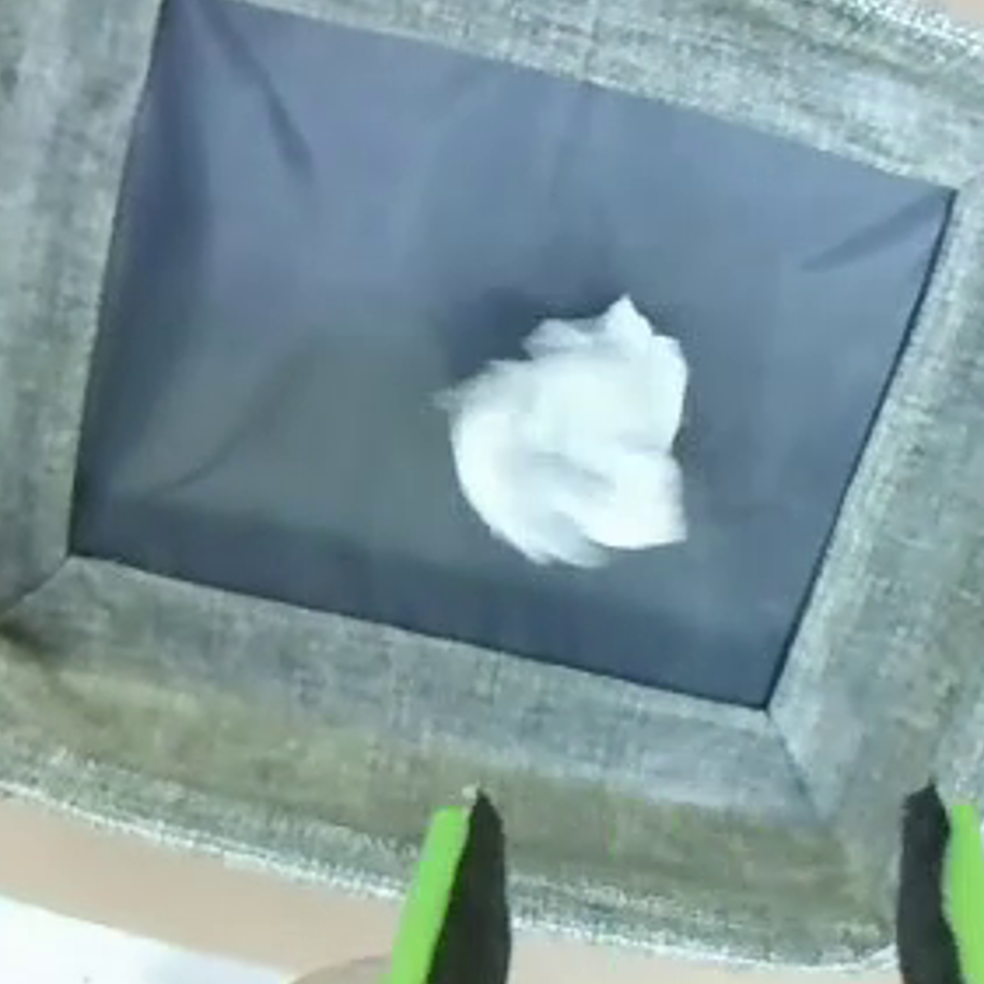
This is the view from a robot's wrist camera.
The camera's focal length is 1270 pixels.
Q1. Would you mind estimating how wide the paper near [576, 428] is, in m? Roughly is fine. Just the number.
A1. 0.06

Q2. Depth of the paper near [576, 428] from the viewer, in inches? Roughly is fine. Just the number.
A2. 12

